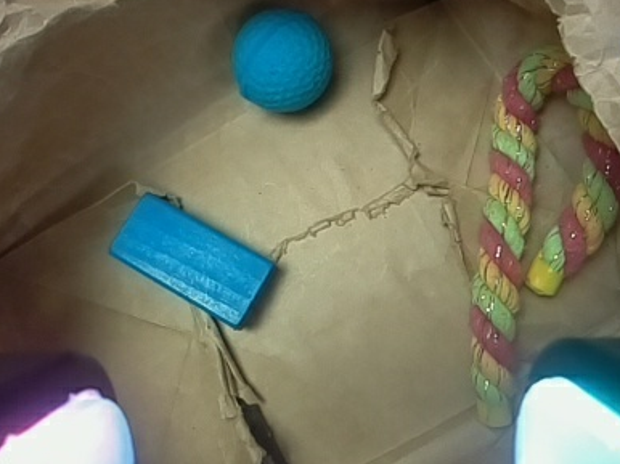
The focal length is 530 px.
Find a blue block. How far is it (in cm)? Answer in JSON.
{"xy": [191, 257], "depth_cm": 21.1}
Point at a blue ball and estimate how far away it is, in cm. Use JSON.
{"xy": [285, 61], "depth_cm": 20.2}
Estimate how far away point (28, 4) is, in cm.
15.0
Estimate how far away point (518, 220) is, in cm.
20.1
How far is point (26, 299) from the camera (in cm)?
23.6
